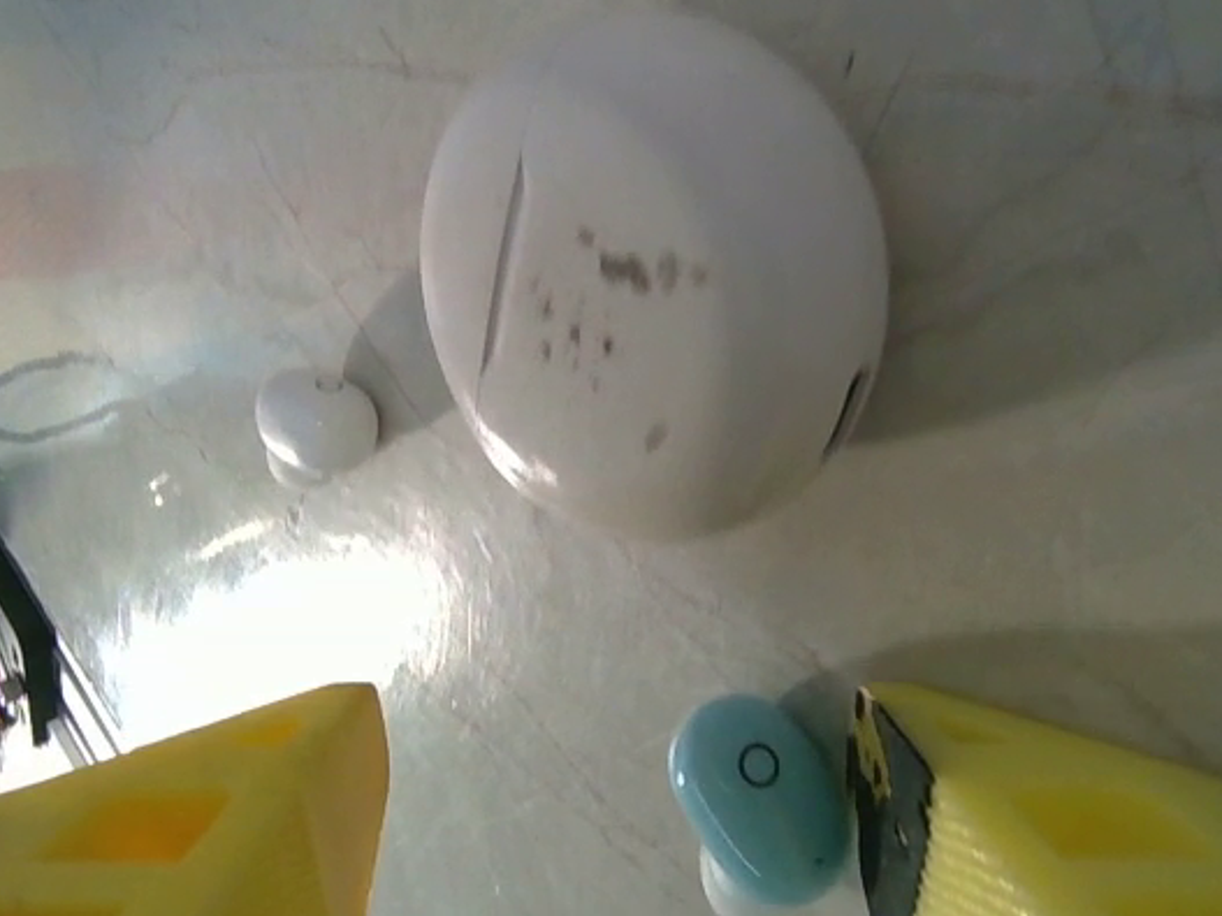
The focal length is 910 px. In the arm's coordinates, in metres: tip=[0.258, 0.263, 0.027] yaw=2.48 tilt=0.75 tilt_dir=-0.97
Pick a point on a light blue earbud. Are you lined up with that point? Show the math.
Light blue earbud: pixel (764, 791)
Where the gripper would land if lowered straight down: (718, 660)
Offset right in the image: about 0.013 m
Offset up in the image: about -0.007 m
Image right, in the arm's axes = (cos(yaw), sin(yaw)) = (cos(2.48), sin(2.48)) = (-0.789, 0.614)
Image up, in the arm's axes = (-sin(yaw), cos(yaw)) = (-0.614, -0.789)
Move = offset right * image right + offset up * image up = 0.013 * (-0.789, 0.614) + (-0.007) * (-0.614, -0.789) = (-0.006, 0.014) m
Goal = tip + move = (0.258, 0.263) + (-0.006, 0.014) = (0.252, 0.277) m
Distance to move = sqrt((-0.006)^2 + 0.014^2) = 0.015 m
Lined up (within 0.02 m)? 0.015 < 0.02, so yes
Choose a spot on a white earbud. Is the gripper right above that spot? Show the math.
White earbud: pixel (316, 420)
Where the gripper would land if lowered straight down: (718, 660)
Offset right in the image: about -0.068 m
Offset up in the image: about 0.018 m
Image right, in the arm's axes = (cos(yaw), sin(yaw)) = (cos(2.48), sin(2.48)) = (-0.789, 0.614)
Image up, in the arm's axes = (-sin(yaw), cos(yaw)) = (-0.614, -0.789)
Move = offset right * image right + offset up * image up = -0.068 * (-0.789, 0.614) + 0.018 * (-0.614, -0.789) = (0.043, -0.056) m
Goal = tip + move = (0.258, 0.263) + (0.043, -0.056) = (0.301, 0.207) m
Distance to move = sqrt(0.043^2 + (-0.056)^2) = 0.071 m
Lined up (within 0.02 m)? 0.071 >= 0.02, so no
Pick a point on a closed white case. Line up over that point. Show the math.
Closed white case: pixel (655, 270)
Where the gripper would land if lowered straight down: (718, 660)
Offset right in the image: about 0.009 m, ignoring height (the point only appears left of the landing spot because of the viewpoint)
Offset up in the image: about 0.047 m
Image right, in the arm's axes = (cos(yaw), sin(yaw)) = (cos(2.48), sin(2.48)) = (-0.789, 0.614)
Image up, in the arm's axes = (-sin(yaw), cos(yaw)) = (-0.614, -0.789)
Move = offset right * image right + offset up * image up = 0.009 * (-0.789, 0.614) + 0.047 * (-0.614, -0.789) = (-0.036, -0.032) m
Goal = tip + move = (0.258, 0.263) + (-0.036, -0.032) = (0.222, 0.231) m
Distance to move = sqrt((-0.036)^2 + (-0.032)^2) = 0.048 m
Lined up already (within 0.02 m)? 0.048 >= 0.02, so no
